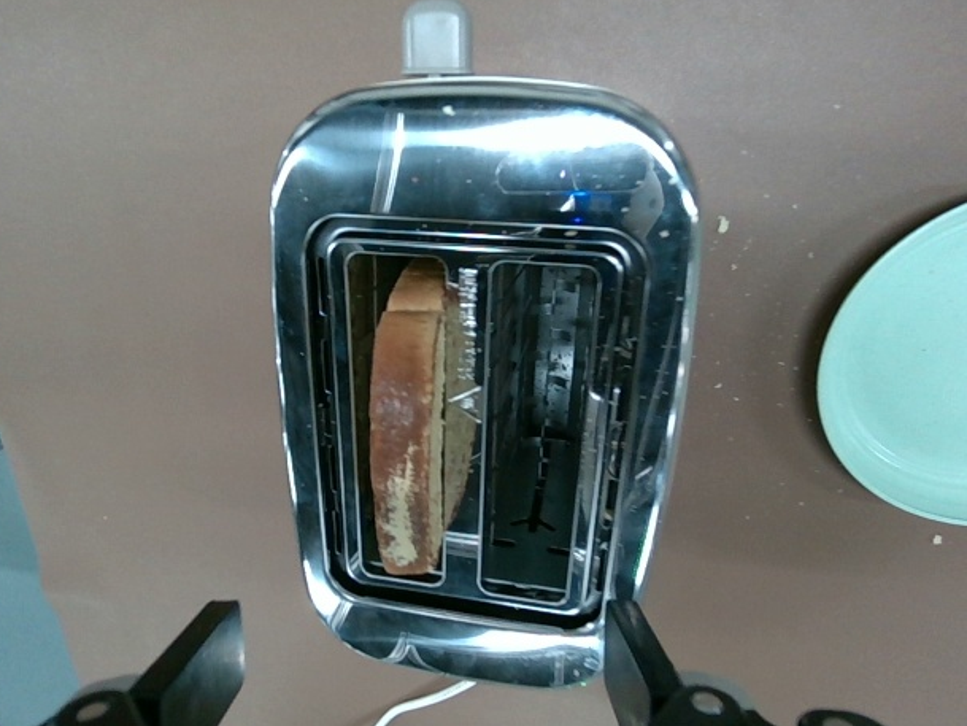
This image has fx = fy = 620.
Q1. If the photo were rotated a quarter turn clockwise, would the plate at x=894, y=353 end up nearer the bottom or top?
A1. bottom

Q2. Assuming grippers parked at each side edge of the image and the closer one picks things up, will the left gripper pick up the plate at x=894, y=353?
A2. no

